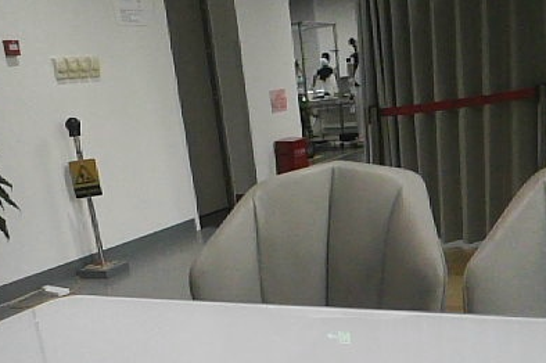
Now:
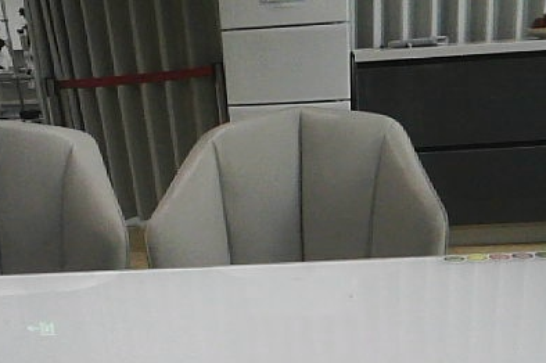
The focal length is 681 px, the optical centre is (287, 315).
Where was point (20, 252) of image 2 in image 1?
[344, 281]
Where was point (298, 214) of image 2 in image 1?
out of view
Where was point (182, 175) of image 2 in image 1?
[507, 215]
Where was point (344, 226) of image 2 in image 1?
out of view
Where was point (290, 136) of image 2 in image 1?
out of view
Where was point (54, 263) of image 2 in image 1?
[373, 294]
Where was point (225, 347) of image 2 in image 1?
out of view
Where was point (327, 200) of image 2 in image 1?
out of view
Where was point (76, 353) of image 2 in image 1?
out of view
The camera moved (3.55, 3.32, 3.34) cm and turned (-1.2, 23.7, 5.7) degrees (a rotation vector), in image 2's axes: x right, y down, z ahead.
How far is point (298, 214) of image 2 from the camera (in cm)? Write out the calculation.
Same point in image 1: out of view, so can't triangulate
Depth by eye: about 115.9 cm
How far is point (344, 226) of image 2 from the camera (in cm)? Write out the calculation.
Same point in image 1: out of view, so can't triangulate
Depth by eye: about 112.4 cm
